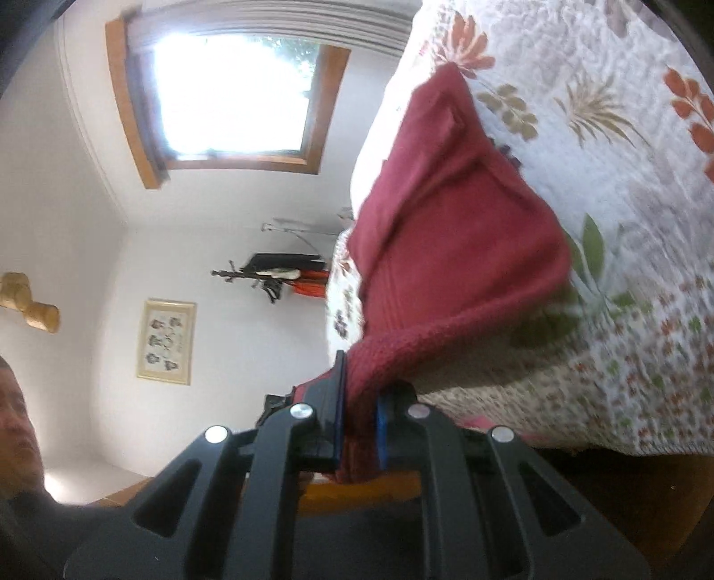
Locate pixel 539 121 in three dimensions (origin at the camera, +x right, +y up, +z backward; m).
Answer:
(0.214, 0.202, -0.226)

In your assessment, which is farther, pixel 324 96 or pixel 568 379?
pixel 324 96

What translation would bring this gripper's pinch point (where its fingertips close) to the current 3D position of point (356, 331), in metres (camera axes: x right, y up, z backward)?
(-0.011, -0.073, -0.578)

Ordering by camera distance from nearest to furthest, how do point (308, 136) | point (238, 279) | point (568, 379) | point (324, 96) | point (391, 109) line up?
point (568, 379)
point (391, 109)
point (324, 96)
point (308, 136)
point (238, 279)

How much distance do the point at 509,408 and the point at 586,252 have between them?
0.643 feet

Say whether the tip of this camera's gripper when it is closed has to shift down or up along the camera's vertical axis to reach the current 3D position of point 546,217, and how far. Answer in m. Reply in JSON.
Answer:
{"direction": "up", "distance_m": 0.103}

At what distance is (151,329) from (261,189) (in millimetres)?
1953

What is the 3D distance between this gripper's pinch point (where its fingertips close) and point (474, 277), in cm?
18.8

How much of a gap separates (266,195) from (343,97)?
1.35m

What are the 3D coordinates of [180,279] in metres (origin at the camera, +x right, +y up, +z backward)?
(-2.039, 0.118, -2.586)

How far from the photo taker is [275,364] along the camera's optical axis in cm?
256.8

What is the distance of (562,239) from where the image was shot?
0.614 feet

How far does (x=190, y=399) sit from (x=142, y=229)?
89.19 inches

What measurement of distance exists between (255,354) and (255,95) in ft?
7.94

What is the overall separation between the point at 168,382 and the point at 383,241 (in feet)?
9.47

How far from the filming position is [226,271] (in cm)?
259.4

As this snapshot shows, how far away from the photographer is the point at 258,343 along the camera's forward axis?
2.59m

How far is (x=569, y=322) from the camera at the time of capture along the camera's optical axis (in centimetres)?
19.2

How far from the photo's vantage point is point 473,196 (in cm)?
27.3

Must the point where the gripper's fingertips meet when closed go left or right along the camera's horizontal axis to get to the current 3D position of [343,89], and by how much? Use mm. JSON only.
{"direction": "left", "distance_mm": 130}

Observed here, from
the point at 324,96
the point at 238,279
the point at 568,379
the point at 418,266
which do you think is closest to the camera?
the point at 568,379

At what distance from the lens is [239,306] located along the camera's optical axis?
8.744 ft

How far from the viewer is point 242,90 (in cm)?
164.3

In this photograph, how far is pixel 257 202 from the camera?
2.70 metres

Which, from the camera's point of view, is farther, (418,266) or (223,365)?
(223,365)

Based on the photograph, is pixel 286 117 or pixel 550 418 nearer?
pixel 550 418

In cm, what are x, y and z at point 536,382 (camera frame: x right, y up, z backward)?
(18.0, -9.5, -22.5)
